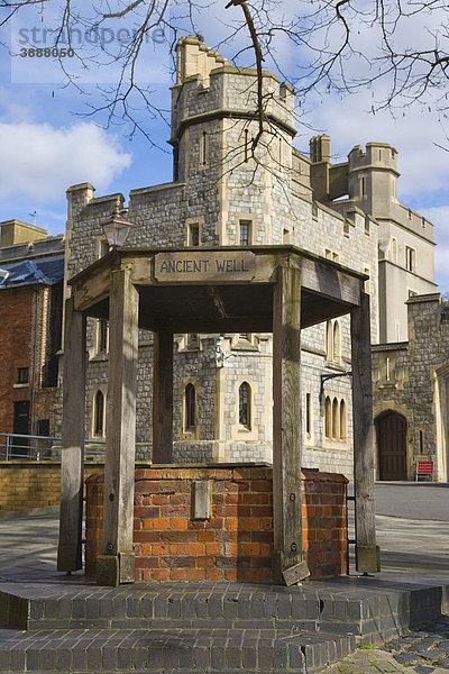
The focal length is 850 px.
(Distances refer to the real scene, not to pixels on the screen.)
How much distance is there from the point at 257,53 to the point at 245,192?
21500 millimetres

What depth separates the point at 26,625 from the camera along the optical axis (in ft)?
17.5

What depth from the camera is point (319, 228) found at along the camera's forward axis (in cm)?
3247

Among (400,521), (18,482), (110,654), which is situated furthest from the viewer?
(18,482)

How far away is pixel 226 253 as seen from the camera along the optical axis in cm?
633

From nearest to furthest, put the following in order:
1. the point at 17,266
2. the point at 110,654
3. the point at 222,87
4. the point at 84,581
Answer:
the point at 110,654 → the point at 84,581 → the point at 222,87 → the point at 17,266

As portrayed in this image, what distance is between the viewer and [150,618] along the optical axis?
5.25m

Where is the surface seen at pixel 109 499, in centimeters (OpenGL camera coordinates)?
(-81, -115, -597)

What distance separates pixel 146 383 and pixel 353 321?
76.3 feet

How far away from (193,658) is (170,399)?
3640mm

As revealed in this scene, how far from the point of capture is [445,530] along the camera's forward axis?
12547mm

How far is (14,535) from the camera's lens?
464 inches

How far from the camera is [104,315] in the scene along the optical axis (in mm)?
7641

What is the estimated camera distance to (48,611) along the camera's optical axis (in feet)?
17.5

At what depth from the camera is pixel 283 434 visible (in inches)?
234

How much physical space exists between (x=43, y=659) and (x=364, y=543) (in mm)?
2998

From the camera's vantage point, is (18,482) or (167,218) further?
(167,218)

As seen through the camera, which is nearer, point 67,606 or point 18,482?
point 67,606

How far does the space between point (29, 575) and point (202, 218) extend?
2300cm

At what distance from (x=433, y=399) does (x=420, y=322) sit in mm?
3099

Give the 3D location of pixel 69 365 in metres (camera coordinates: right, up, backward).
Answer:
(-1.30, -0.24, -7.08)

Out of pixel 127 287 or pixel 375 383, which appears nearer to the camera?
pixel 127 287

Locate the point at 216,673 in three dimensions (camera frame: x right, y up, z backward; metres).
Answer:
(-0.05, -1.83, -4.61)
